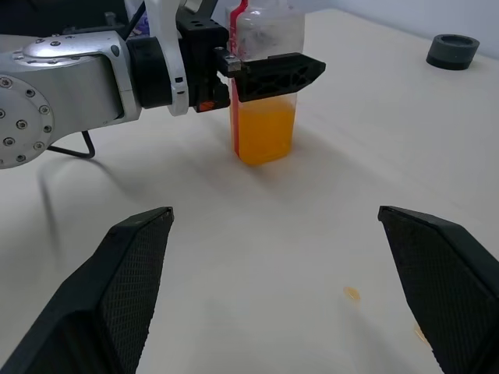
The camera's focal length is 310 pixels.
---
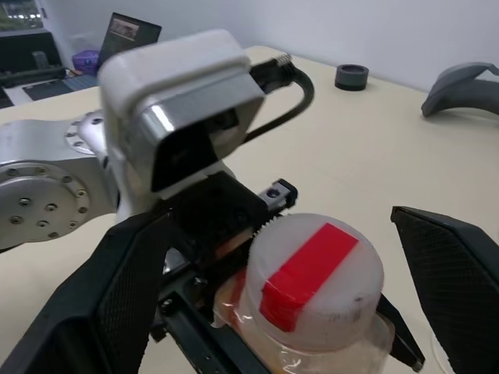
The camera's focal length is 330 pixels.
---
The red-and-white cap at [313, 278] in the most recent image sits 9.0 cm from the camera.
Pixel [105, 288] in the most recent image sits 6.0 cm from the camera.
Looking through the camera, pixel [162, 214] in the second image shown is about 8.9 cm away.
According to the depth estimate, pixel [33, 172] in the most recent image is 17.0 cm from the camera.
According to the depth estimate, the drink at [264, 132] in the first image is 28.0 cm from the camera.
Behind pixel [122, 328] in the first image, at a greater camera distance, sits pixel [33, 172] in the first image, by 22.7 cm.
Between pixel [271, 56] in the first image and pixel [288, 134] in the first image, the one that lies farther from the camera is pixel [288, 134] in the first image.
